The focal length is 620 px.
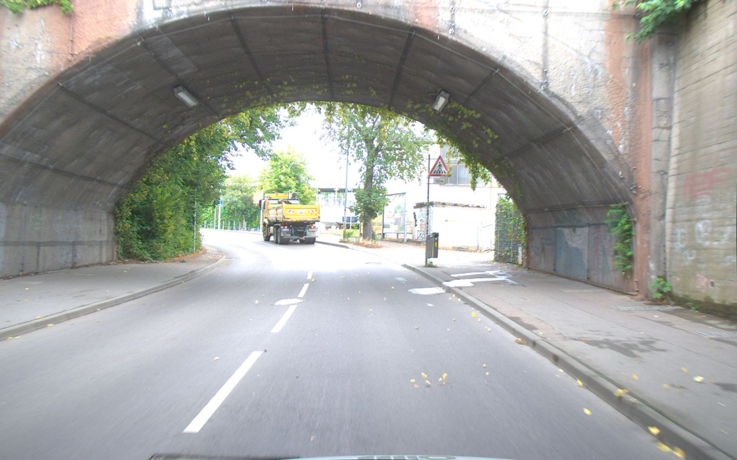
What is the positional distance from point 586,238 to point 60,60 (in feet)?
41.4

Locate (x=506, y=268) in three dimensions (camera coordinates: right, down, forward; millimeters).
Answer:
(4549, 1378, 21427)

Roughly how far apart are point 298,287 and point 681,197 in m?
8.90

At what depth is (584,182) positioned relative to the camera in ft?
47.4

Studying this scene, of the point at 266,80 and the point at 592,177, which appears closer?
the point at 592,177

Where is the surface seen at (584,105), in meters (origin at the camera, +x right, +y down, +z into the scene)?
(4.25, -2.34, 12.59)

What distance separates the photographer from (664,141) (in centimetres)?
1217

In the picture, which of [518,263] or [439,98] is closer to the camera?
[439,98]

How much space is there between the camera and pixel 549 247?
19.1 meters

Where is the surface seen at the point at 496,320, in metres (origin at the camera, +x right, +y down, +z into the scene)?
(2.04, 1.51, 10.37)

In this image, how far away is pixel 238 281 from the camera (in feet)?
57.3

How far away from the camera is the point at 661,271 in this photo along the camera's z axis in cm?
1190

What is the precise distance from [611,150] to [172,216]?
17173mm

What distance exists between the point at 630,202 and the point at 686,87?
92.1 inches

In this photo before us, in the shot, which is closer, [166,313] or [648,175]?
[166,313]

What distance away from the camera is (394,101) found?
1925 cm

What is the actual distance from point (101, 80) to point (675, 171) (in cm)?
1206

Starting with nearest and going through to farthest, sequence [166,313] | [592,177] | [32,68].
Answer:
1. [166,313]
2. [32,68]
3. [592,177]

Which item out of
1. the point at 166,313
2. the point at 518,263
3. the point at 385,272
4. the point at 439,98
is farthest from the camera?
the point at 518,263

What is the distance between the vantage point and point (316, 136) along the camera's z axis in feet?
123

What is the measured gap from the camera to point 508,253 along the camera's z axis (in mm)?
24306

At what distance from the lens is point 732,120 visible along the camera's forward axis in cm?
1015

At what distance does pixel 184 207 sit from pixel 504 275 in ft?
46.3
